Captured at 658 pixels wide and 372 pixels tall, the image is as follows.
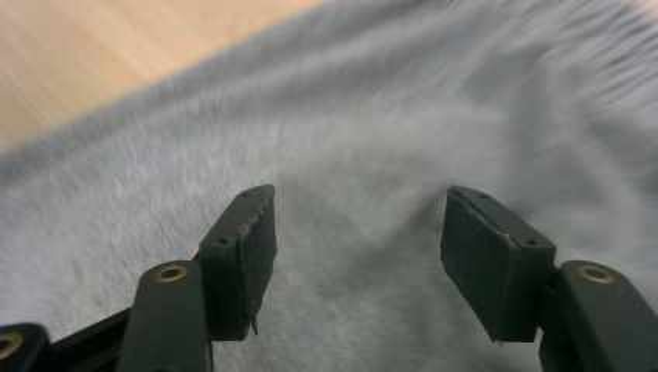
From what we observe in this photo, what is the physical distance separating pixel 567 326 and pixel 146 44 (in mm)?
241

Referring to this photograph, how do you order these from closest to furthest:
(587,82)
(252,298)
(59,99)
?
(252,298), (587,82), (59,99)

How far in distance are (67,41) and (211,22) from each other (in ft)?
0.31

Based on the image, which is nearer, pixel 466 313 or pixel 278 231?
pixel 466 313

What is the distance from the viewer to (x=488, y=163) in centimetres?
14.7

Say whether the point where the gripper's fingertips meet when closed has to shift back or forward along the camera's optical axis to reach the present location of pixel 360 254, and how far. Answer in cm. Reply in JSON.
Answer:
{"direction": "forward", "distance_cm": 2.2}

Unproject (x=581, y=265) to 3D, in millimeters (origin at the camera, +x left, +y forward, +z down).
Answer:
(-51, 67, 16)

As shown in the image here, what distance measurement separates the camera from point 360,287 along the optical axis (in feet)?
0.42

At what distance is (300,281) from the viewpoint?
0.13m

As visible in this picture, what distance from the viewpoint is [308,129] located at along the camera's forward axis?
165mm

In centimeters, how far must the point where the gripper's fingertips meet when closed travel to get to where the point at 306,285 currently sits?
4.1

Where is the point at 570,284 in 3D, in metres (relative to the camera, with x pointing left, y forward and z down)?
(-0.045, 0.062, 0.018)

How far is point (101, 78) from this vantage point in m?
0.20

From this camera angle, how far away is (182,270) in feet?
0.22

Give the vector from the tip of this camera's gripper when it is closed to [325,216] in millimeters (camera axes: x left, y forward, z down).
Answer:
(10, 31, 6)

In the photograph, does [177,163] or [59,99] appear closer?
[177,163]

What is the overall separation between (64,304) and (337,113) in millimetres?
144

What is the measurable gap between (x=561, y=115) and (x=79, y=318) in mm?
226

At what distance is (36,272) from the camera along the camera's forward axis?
145mm

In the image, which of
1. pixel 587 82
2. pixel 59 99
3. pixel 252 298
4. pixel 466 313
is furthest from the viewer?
pixel 59 99

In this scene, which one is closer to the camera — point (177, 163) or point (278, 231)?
point (278, 231)

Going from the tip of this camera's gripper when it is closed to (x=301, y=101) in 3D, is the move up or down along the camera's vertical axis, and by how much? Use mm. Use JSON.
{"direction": "up", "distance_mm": 50}

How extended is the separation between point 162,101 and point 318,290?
133 mm

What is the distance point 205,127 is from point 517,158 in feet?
0.49

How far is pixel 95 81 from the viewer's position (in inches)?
7.71

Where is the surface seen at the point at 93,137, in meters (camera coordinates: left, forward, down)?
(0.124, 0.176, -0.026)

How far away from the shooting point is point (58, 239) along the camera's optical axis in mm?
151
